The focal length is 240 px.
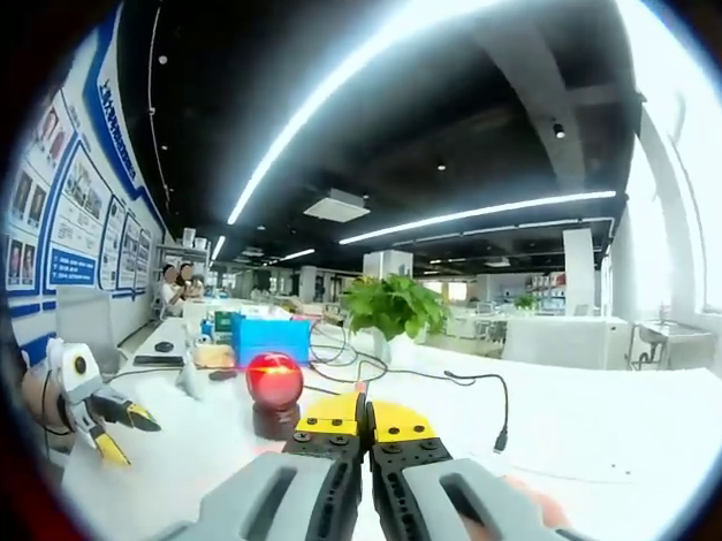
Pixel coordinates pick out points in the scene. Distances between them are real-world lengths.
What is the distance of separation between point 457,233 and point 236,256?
5240mm

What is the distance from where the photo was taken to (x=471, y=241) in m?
4.747

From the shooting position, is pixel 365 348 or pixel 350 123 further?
pixel 350 123

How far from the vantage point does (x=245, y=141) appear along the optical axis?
2560 mm

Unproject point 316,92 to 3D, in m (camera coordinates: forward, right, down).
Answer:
(1.597, -0.394, -1.464)

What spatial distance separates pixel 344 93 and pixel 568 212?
4214 millimetres

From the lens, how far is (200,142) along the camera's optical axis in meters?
2.421

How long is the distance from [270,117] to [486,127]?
7.711ft

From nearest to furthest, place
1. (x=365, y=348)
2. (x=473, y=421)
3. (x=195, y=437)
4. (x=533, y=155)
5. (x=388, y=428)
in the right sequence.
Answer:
(x=388, y=428) → (x=195, y=437) → (x=473, y=421) → (x=365, y=348) → (x=533, y=155)

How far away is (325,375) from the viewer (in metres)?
0.628

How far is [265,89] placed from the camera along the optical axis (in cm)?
177.6

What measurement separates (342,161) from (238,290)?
419.2 centimetres

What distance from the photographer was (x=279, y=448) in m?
0.270

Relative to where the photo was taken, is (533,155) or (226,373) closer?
(226,373)

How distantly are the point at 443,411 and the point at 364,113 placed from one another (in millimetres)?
2613

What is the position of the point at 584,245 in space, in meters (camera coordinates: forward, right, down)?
(3.373, 4.473, -0.567)

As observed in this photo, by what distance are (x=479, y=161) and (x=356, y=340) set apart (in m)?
2.744

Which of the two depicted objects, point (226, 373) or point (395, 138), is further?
point (395, 138)

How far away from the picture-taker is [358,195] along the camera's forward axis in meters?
3.959

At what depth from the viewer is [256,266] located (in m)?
5.717

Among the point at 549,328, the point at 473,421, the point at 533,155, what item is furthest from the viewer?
the point at 533,155

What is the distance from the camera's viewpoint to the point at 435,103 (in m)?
1.886

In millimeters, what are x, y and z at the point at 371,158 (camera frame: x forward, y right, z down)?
(2952, 118, -1464)
